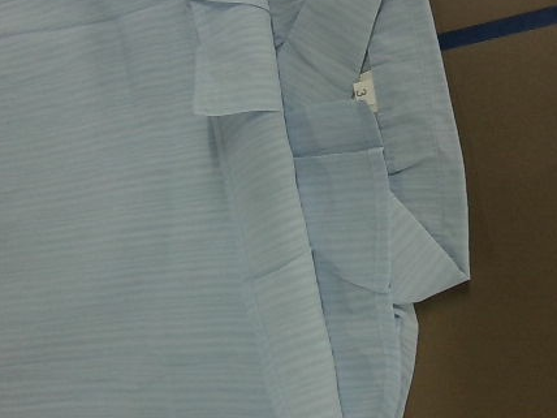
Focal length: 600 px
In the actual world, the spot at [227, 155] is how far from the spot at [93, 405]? I get 18.2 centimeters.
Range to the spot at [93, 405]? The spot at [93, 405] sits about 40.5 centimeters away.
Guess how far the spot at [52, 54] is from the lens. Estimated at 43.6 centimeters.
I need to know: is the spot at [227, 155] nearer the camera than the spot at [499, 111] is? Nope
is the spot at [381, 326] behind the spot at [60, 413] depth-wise Nope
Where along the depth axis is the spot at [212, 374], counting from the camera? 37.0 centimeters.
